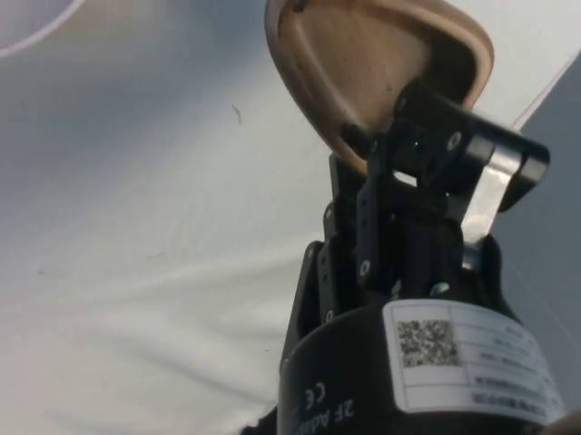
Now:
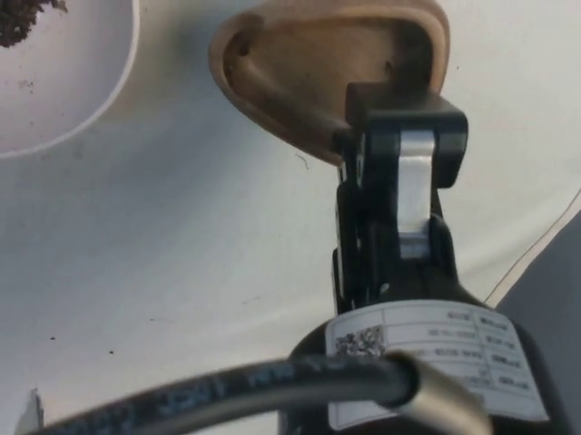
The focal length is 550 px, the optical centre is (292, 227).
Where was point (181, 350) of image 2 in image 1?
[69, 308]
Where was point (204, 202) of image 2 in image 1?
[124, 148]
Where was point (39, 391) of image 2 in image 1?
out of view
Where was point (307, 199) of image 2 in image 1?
[235, 157]
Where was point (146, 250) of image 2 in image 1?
[48, 196]
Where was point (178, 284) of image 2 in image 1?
[79, 236]
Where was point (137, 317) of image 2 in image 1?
[25, 270]
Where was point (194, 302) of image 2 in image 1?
[94, 257]
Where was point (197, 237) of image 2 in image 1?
[109, 186]
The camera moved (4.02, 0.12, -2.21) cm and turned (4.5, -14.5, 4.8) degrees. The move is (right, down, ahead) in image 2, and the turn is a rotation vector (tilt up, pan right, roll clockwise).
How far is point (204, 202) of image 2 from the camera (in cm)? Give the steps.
Same point in image 1: (124, 148)
Lens distortion: small
With the camera's turn undone = (124, 148) rotated by (-4.5, 14.5, -4.8) degrees = (265, 202)
Parallax in x = 265 − 204 = 61 px
Pixels from centre = 265 − 292 = -27 px
Depth = (focal length × move right − pixels from centre × move ahead) ÷ parallax = (550 × 4.02 − (-27) × (-2.21)) ÷ 61 = (2211 − 59.67) ÷ 61 = 2151.33 ÷ 61 = 35.3 cm
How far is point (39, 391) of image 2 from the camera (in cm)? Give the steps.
Same point in image 1: out of view, so can't triangulate
Estimated depth ≈ 42.8 cm
